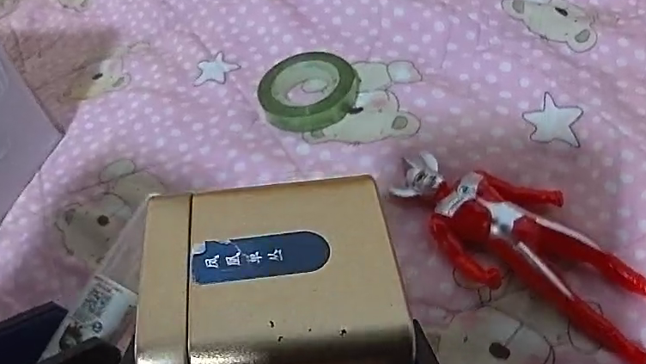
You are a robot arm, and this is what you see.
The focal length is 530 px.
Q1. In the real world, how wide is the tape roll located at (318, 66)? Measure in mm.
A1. About 48 mm.

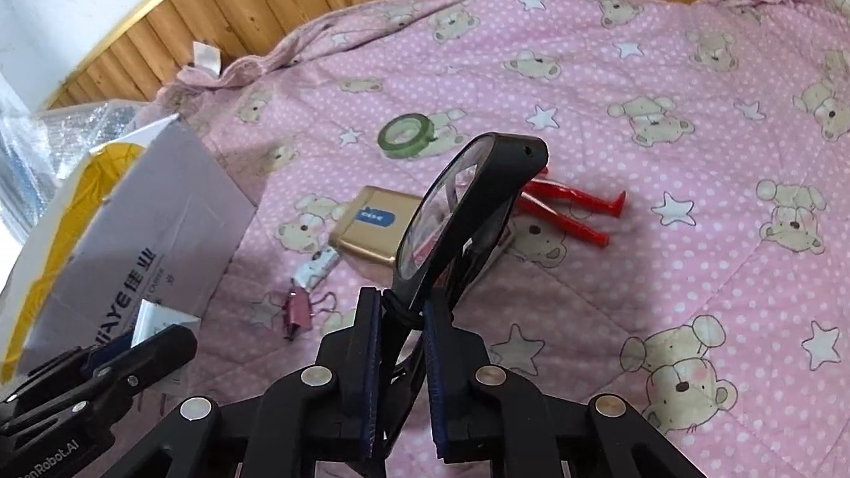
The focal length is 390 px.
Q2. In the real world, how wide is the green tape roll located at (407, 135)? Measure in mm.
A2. About 50 mm.

